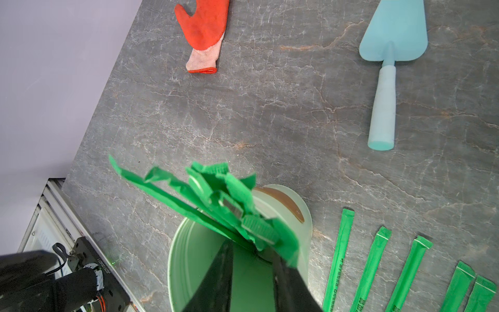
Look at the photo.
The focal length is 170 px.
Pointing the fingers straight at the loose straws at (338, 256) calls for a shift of eleven centimetres right and thirteen centimetres down.
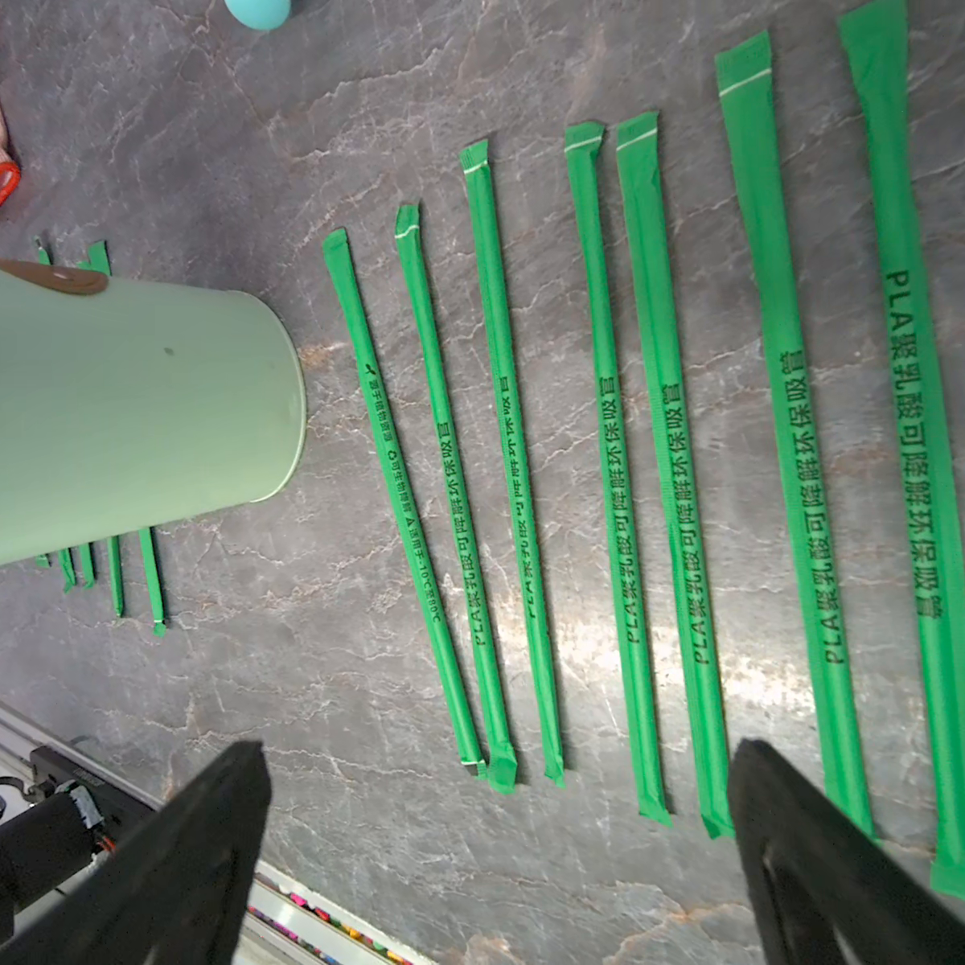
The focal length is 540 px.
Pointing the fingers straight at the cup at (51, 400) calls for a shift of fifteen centimetres left and three centimetres up.
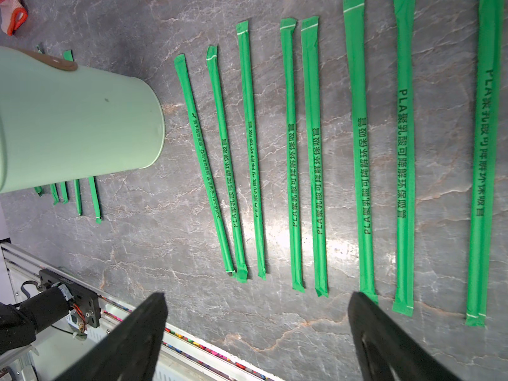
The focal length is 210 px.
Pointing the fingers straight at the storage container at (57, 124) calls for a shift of fifteen centimetres left and five centimetres up.
